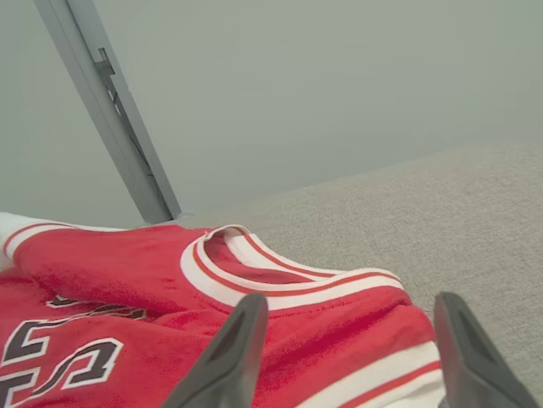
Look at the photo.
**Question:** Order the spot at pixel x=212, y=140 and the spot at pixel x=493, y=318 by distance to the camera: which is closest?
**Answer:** The spot at pixel x=493, y=318.

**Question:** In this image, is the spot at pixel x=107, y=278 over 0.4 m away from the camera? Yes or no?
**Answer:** No.

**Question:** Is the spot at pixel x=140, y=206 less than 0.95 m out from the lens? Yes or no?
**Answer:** Yes.

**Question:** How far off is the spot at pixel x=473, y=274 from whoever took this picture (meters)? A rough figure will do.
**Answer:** Roughly 0.22 m.

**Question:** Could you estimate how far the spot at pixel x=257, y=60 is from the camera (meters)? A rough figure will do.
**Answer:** Roughly 0.66 m.

